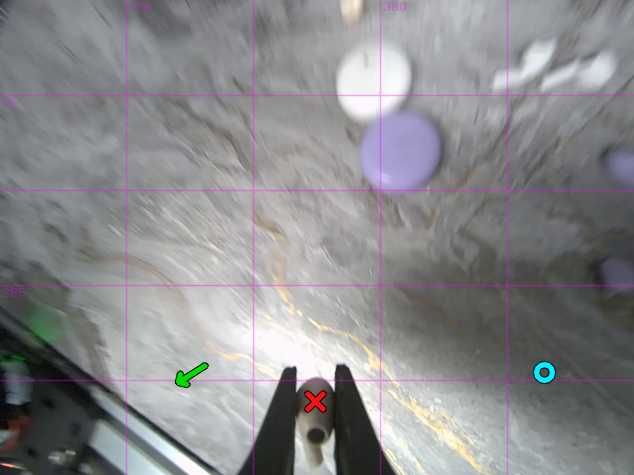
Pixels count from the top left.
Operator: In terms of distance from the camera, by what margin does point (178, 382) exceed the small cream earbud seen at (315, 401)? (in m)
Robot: 0.126m.
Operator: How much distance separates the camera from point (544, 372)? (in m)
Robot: 0.149m.
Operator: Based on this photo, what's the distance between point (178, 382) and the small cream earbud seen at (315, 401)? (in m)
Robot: 0.176m.
